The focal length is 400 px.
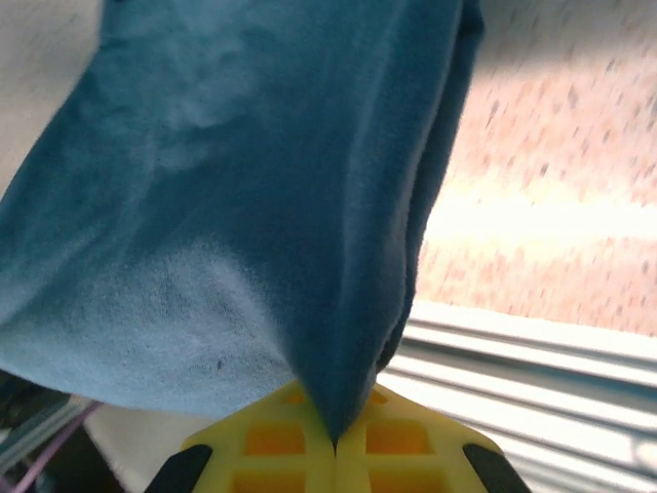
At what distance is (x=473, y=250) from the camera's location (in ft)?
0.656

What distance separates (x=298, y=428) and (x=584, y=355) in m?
0.182

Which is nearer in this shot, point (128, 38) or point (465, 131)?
point (465, 131)

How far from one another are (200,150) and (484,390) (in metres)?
0.207

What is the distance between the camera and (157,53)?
8.19 inches

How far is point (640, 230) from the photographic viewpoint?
0.159 m

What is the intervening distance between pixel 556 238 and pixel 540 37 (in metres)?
0.083

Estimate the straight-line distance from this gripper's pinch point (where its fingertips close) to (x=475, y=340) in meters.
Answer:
0.154

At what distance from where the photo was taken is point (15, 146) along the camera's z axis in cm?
39.0

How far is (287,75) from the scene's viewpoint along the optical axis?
0.170 metres

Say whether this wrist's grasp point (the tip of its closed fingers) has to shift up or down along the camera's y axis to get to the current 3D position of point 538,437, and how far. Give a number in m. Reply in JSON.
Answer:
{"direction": "down", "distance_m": 0.075}

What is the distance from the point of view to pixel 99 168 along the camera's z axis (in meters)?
0.215

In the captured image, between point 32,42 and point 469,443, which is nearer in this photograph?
point 469,443

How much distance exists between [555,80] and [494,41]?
0.028m

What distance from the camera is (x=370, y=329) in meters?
0.087

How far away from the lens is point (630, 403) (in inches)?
7.73

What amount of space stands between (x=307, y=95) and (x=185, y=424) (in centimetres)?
50.2

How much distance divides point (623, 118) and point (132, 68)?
23.1 centimetres

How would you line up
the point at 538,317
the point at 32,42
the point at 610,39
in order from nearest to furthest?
the point at 610,39 → the point at 538,317 → the point at 32,42

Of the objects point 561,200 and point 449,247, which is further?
point 449,247

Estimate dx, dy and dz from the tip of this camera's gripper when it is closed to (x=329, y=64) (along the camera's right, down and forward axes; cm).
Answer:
(-0.2, -10.8, 6.5)

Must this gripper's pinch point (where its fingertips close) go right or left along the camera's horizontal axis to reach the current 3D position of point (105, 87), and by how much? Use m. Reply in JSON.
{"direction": "left", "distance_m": 0.127}

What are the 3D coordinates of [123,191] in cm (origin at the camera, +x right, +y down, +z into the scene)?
(-10.6, -3.0, 20.6)

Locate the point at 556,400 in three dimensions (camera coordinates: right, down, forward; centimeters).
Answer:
(12.3, 8.1, 21.5)

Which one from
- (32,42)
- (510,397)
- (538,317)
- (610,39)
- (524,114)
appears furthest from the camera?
(32,42)

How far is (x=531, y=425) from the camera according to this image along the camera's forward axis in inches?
9.14

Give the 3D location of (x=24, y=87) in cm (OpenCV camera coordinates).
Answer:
(-25.7, -13.7, 33.4)
